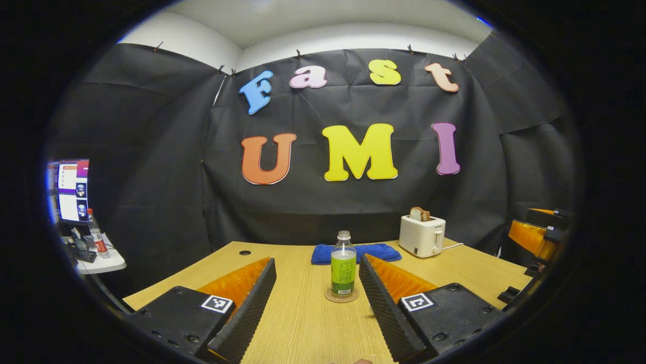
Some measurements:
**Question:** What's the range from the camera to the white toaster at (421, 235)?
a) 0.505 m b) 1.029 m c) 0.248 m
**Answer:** a) 0.505 m

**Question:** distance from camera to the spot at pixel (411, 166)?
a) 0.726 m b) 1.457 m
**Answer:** a) 0.726 m

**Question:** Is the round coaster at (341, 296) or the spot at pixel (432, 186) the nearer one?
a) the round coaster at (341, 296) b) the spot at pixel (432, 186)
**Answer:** a) the round coaster at (341, 296)

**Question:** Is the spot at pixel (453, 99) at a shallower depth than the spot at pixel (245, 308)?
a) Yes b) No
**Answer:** b) No

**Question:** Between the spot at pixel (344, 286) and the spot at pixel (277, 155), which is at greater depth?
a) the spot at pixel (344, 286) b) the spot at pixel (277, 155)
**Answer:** b) the spot at pixel (277, 155)

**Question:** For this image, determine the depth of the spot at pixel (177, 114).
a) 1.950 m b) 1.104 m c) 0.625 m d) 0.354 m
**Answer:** c) 0.625 m

